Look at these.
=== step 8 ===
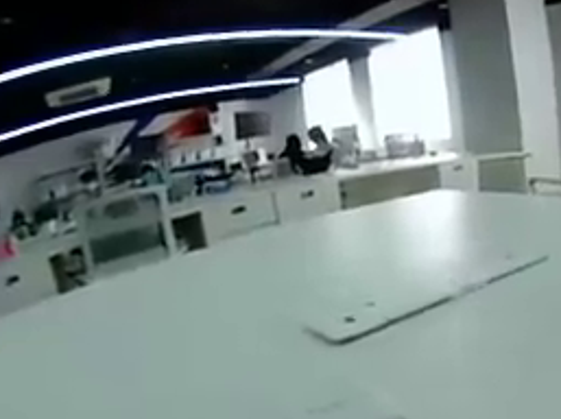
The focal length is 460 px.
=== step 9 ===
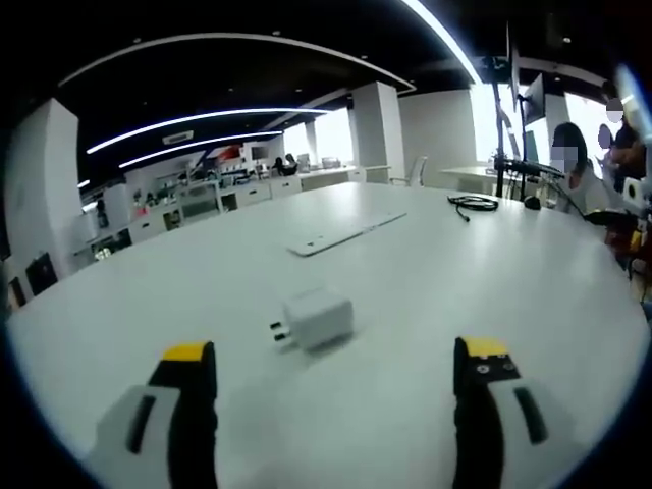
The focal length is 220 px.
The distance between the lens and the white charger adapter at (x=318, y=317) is 15 cm.
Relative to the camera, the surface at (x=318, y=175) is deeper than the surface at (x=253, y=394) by 280 cm.
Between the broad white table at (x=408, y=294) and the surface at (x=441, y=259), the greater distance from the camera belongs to the surface at (x=441, y=259).
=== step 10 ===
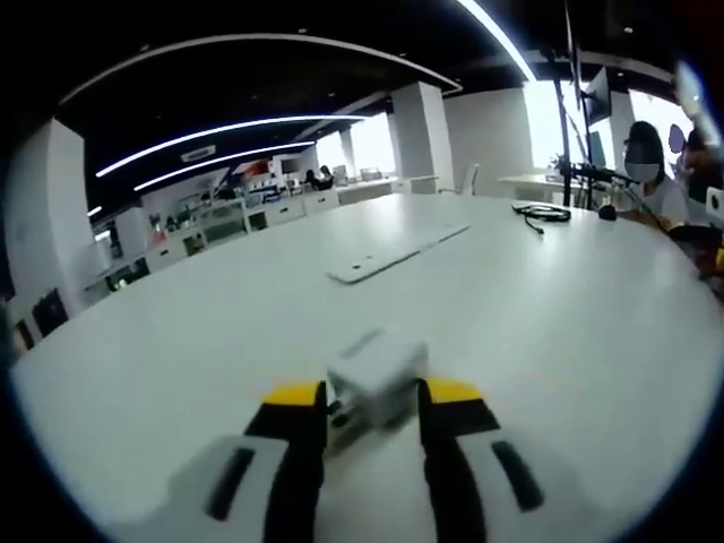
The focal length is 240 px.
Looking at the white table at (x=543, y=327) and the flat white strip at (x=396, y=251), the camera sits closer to the white table.
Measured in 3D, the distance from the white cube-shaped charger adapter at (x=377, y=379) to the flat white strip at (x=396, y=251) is 28 cm.
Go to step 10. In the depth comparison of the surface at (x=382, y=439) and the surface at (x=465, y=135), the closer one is the surface at (x=382, y=439).
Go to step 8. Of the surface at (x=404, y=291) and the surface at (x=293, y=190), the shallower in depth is the surface at (x=404, y=291).
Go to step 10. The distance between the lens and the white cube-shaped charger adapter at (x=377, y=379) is 9 cm.
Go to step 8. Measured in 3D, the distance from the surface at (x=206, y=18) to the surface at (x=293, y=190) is 323 cm.
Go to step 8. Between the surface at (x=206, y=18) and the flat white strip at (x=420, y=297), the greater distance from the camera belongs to the surface at (x=206, y=18).
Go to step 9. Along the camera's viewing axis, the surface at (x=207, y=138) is 516 cm out.
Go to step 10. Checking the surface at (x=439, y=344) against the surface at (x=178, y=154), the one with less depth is the surface at (x=439, y=344).
